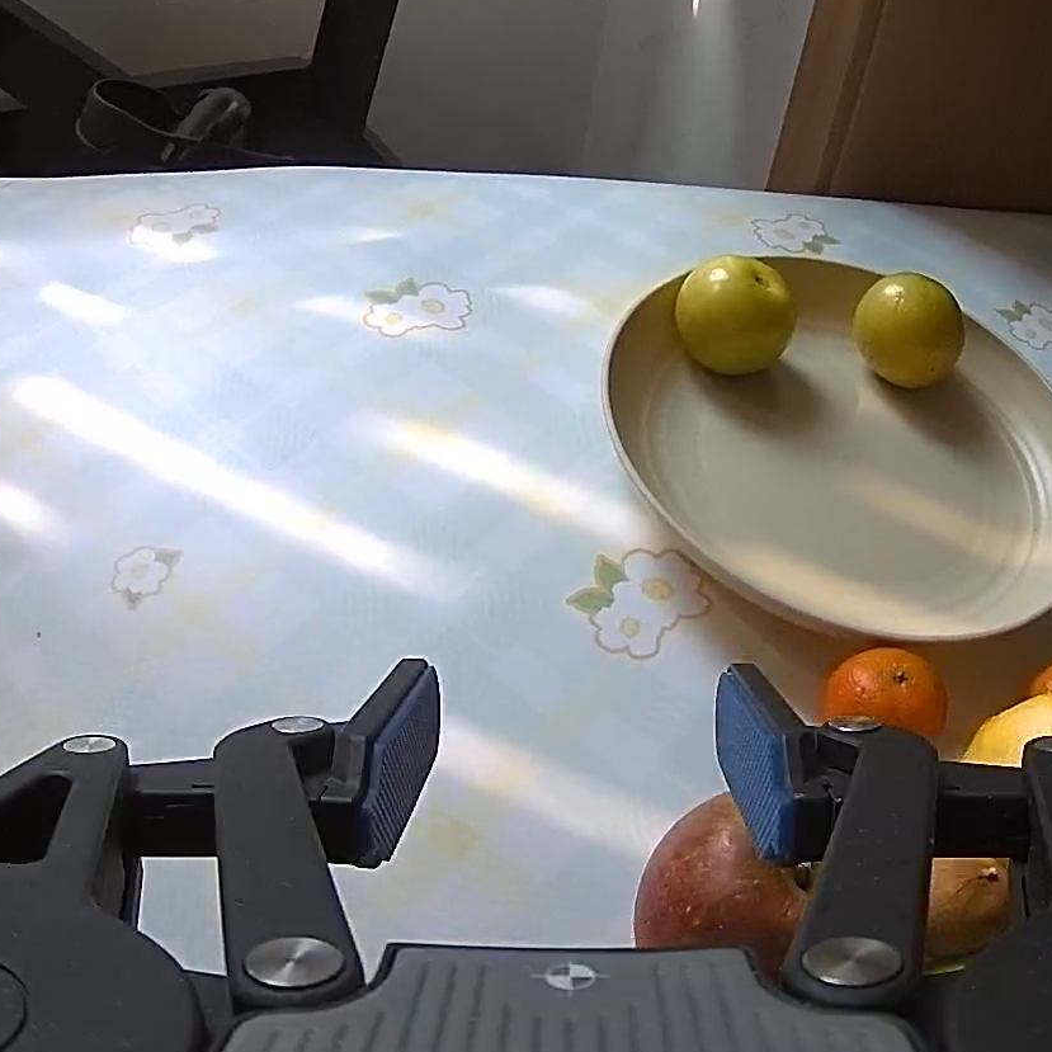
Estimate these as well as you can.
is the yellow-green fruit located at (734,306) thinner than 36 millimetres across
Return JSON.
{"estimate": false}

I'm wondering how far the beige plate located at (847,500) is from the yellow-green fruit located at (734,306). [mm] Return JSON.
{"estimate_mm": 85}

